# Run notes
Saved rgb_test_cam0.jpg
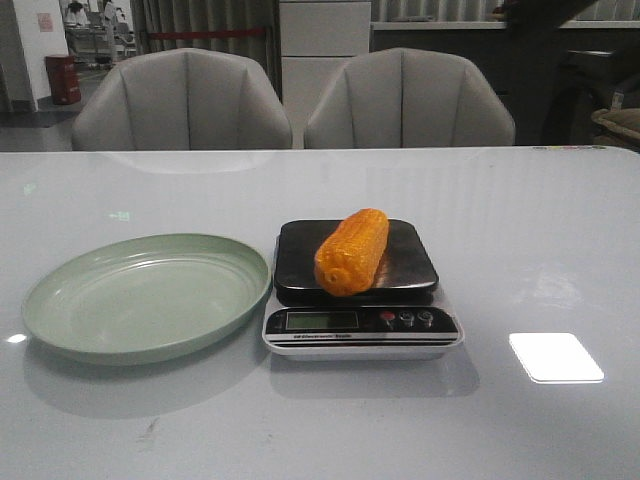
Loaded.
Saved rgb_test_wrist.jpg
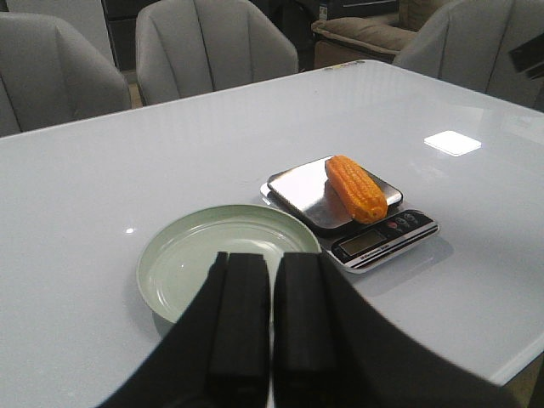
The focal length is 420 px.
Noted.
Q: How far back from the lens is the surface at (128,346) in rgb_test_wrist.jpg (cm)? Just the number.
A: 39.1
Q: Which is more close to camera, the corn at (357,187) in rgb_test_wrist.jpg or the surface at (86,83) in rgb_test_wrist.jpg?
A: corn at (357,187) in rgb_test_wrist.jpg
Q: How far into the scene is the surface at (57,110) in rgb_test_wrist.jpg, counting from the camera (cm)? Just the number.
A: 104.8
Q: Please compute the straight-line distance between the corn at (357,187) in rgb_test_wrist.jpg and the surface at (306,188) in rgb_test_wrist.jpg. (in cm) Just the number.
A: 8.6
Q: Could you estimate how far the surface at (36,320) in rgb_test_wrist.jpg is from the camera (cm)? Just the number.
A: 42.1
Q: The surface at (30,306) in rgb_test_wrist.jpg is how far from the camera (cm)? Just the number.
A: 43.6
